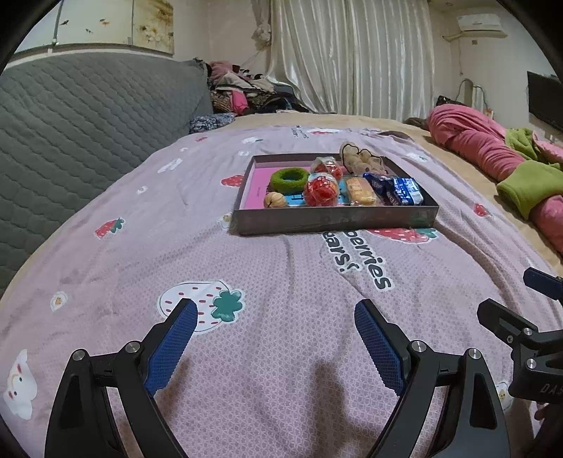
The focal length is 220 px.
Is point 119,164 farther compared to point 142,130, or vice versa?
point 142,130

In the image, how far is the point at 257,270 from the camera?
0.23 m

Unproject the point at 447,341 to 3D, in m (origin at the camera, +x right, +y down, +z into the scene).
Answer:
(0.142, 0.084, 0.126)

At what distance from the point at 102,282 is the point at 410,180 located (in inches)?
18.44

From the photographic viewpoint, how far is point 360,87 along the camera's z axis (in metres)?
2.02

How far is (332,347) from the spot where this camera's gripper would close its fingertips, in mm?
64

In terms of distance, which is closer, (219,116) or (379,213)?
(379,213)

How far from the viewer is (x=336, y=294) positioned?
0.19 m

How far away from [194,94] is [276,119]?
58.9 cm

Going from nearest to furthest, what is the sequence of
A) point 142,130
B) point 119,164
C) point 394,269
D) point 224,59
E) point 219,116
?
1. point 394,269
2. point 119,164
3. point 142,130
4. point 219,116
5. point 224,59

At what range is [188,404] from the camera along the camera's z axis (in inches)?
4.34

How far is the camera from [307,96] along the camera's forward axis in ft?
6.96

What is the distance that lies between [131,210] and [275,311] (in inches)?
12.76

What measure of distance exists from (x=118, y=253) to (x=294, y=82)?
258.8cm

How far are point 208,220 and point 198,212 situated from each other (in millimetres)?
33

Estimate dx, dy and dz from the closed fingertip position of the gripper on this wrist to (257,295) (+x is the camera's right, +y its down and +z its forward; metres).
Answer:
(-0.019, 0.014, 0.065)

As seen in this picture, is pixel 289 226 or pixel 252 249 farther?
pixel 289 226

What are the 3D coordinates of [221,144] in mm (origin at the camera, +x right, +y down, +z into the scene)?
(-183, -313, 635)

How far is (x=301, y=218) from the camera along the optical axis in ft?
0.90

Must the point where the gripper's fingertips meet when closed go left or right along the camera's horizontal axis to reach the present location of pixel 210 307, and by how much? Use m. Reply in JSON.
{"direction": "left", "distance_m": 0.060}

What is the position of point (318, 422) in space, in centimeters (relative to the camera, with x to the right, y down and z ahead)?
(2.6, 11.5, 10.0)

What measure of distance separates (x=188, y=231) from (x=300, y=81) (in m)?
2.57

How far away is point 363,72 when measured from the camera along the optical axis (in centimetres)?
188.7

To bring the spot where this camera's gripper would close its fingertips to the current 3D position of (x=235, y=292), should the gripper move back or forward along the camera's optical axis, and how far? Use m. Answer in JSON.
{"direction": "forward", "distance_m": 0.068}

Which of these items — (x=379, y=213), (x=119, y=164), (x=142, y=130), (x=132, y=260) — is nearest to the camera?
(x=132, y=260)

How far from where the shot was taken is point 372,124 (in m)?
1.06

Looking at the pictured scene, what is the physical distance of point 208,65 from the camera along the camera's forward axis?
53.01 inches
